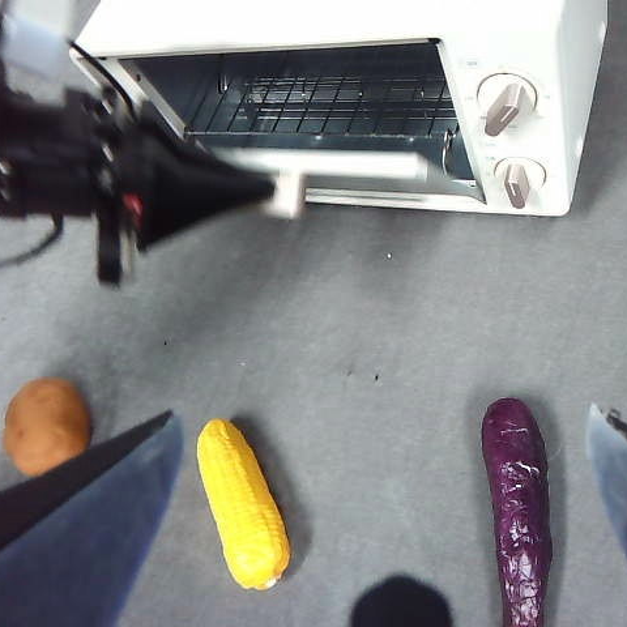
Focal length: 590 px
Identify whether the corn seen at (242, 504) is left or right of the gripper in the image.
left
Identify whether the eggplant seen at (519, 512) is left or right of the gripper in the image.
right
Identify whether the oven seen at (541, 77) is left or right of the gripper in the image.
right
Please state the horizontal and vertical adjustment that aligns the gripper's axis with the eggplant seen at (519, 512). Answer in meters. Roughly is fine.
right 0.08 and down 0.18
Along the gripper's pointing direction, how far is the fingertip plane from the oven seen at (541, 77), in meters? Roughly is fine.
0.25
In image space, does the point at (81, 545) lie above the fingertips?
no
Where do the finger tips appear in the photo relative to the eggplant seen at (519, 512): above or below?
above
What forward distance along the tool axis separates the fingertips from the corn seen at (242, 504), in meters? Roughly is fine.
0.22
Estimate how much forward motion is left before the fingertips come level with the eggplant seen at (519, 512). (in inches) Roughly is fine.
7
